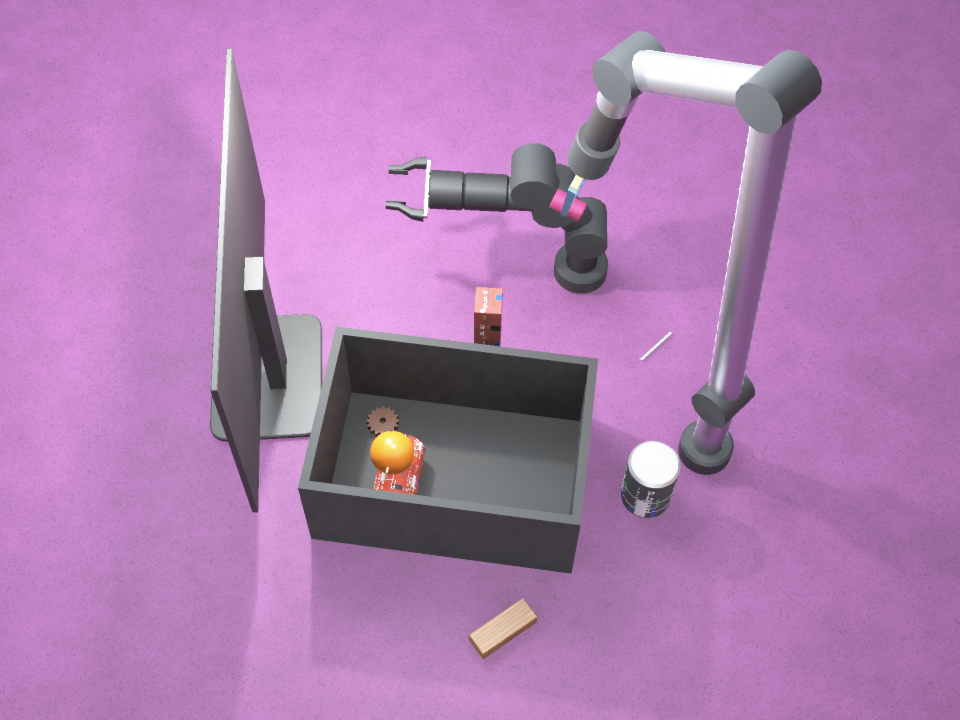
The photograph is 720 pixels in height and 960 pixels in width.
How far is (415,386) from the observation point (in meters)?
1.928

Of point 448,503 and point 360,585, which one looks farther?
point 360,585

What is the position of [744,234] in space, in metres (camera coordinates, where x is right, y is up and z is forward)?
(0.305, 0.145, 1.470)

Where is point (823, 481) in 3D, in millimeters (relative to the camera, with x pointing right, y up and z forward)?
(513, -182, 1903)

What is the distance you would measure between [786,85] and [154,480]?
1.101m

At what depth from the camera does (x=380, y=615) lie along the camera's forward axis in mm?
1788

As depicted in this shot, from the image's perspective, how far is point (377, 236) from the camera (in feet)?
6.995

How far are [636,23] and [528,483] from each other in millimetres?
985

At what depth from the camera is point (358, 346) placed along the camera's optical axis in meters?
1.851

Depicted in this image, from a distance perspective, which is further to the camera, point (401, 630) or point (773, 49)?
point (773, 49)

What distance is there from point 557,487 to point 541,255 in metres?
0.427

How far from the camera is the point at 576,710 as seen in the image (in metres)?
1.721

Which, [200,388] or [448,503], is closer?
[448,503]

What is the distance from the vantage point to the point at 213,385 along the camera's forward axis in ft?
4.856

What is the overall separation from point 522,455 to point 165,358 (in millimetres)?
585

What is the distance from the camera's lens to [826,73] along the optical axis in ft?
7.657

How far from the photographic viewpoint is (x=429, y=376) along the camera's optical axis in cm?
189.6
